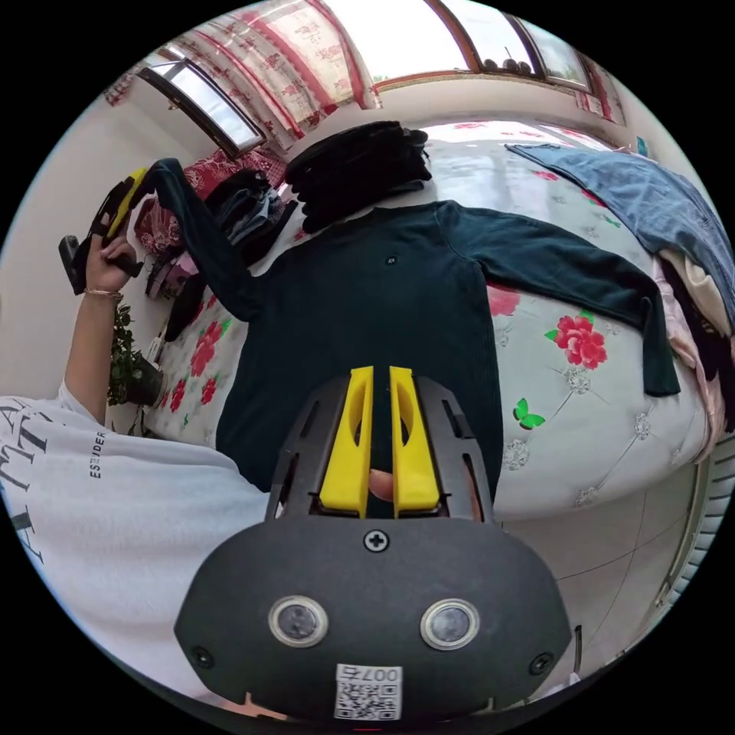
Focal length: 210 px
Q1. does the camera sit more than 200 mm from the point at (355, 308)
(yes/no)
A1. yes

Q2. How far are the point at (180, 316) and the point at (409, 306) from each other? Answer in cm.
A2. Close to 123.4 cm.

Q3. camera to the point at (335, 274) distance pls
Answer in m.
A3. I'd estimate 0.478 m.

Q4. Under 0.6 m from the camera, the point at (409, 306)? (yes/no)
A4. yes

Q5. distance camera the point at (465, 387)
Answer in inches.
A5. Approximately 10.7 in.

